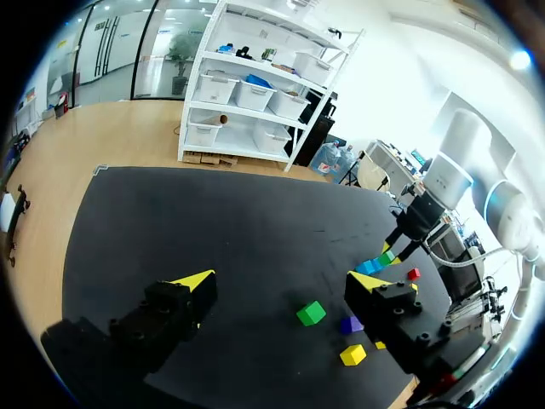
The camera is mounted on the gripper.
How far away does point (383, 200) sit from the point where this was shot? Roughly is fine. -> 0.75 m
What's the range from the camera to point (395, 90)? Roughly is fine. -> 1.98 m
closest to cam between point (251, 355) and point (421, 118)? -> point (251, 355)
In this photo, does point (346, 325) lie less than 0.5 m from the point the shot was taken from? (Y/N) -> Y
